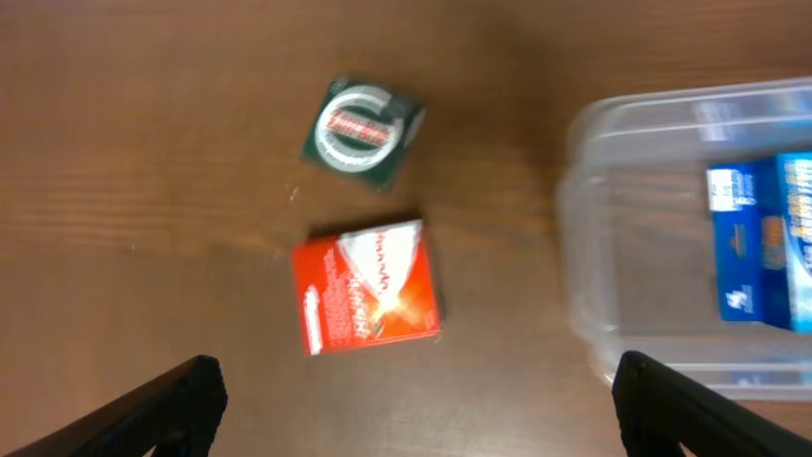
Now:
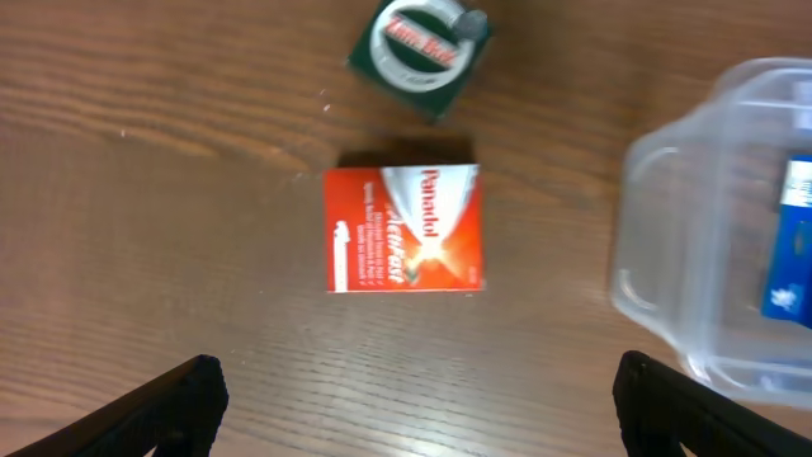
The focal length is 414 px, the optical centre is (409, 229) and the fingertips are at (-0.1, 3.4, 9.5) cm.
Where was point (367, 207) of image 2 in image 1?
[328, 275]
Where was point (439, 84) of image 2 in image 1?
[376, 161]
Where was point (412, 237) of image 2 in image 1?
[370, 295]
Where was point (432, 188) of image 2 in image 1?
[381, 248]
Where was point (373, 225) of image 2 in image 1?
[336, 289]
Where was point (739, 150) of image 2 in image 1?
[648, 170]
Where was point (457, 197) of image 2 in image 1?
[407, 252]
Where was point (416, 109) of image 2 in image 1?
[365, 185]
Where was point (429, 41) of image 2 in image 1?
[364, 127]
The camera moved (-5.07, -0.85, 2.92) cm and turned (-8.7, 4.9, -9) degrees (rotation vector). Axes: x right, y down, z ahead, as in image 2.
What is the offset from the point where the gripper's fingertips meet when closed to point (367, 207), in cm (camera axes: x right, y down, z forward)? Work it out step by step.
Same point in image 1: (328, 275)
Lens distortion: small
Without the rotation = (328, 275) rotated by (8.7, -4.9, 9) degrees = (290, 196)
Disparity in x = 290 - 367 = -77 px
Pixels from centre = 290 - 409 = -119 px
Depth = (focal length · move right - pixels from centre · move ahead) / disparity = (414 · (-5.07) - (-119) · 2.92) / (-77) = (-2098.98 - (-347.48)) / (-77) = -1751.5 / (-77) = 22.7 cm
Right of the camera = (x - centre x) · depth / focal length = (367 - 409) · 22.7 / 414 = -2.3 cm
Down from the camera = (y - centre y) · depth / focal length = (207 - 229) · 22.7 / 414 = -1.2 cm
From the fingertips = (right, down, depth) - fingertips = (-2.3, -1.2, 22.7) - (-0.1, 3.4, 9.5) = (-2.2, -4.6, 13.2) cm
If I closed now, would that point be between the fingertips? no
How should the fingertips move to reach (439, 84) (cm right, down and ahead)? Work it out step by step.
Same point in image 1: (376, 161)
Lens distortion: small
Without the rotation = (376, 161) rotated by (8.7, -4.9, 9) degrees = (355, 86)
Disparity in x = 355 - 439 = -84 px
Pixels from centre = 355 - 409 = -54 px
Depth = (focal length · move right - pixels from centre · move ahead) / disparity = (414 · (-5.07) - (-54) · 2.92) / (-84) = (-2098.98 - (-157.68)) / (-84) = -1941.3 / (-84) = 23.1 cm
Right of the camera = (x - centre x) · depth / focal length = (439 - 409) · 23.1 / 414 = 1.7 cm
Down from the camera = (y - centre y) · depth / focal length = (84 - 229) · 23.1 / 414 = -8.1 cm
From the fingertips = (right, down, depth) - fingertips = (1.7, -8.1, 23.1) - (-0.1, 3.4, 9.5) = (1.8, -11.5, 13.6) cm
If I closed now, would that point be between the fingertips? no
